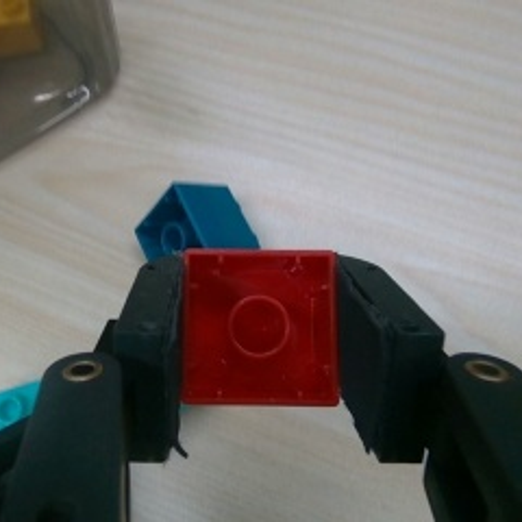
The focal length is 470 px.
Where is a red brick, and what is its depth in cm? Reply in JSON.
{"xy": [257, 327], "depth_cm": 9.3}
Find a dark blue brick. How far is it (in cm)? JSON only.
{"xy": [196, 218], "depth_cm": 17.0}
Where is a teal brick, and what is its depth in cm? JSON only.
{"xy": [16, 403], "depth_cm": 15.8}
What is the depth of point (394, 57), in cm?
22.7
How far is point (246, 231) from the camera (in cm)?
18.4
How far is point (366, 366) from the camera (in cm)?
7.9
